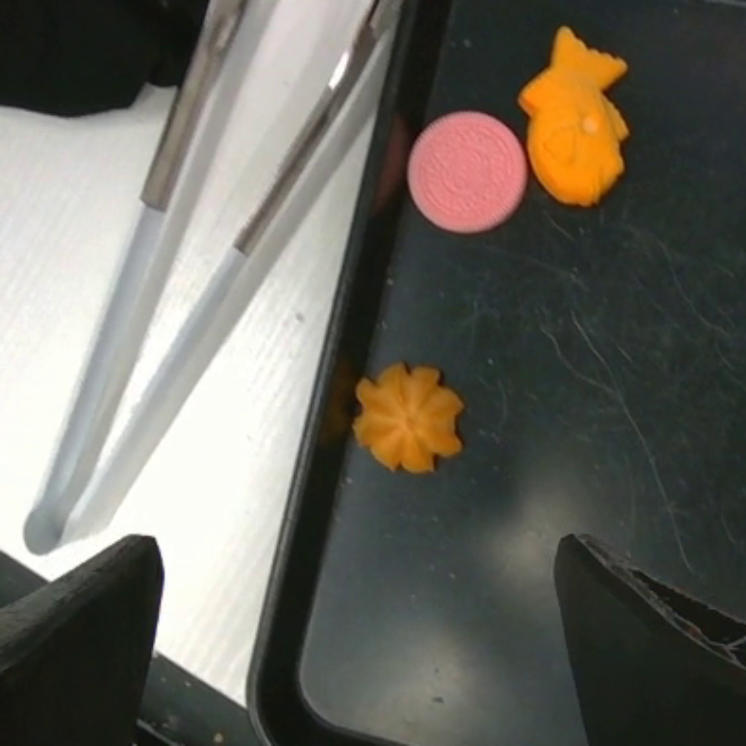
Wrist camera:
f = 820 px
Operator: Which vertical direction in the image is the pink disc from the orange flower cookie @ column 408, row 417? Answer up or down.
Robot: up
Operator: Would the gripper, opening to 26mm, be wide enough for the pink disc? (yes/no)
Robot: No
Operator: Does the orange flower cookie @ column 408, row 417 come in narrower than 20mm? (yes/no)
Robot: No
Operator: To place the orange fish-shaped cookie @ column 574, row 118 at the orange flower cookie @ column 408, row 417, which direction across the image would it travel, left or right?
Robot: left
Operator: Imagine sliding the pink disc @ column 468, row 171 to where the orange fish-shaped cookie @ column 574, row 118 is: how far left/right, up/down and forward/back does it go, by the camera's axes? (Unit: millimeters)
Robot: 37 to the right, 14 up, 15 back
